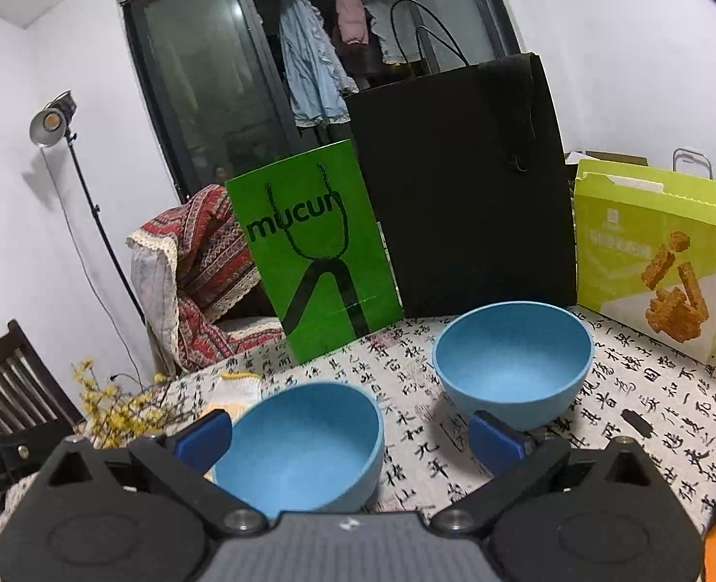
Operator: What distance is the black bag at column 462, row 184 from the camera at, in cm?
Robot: About 42.4 centimetres.
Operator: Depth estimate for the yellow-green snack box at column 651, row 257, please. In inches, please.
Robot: I'd say 11.8 inches.
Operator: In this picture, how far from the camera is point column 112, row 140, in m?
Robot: Approximately 1.343 metres.
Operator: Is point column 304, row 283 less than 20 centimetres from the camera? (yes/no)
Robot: No.
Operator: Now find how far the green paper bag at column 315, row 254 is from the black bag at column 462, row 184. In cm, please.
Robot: Around 20.8 centimetres.
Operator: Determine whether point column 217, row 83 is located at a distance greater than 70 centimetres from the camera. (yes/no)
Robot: Yes.
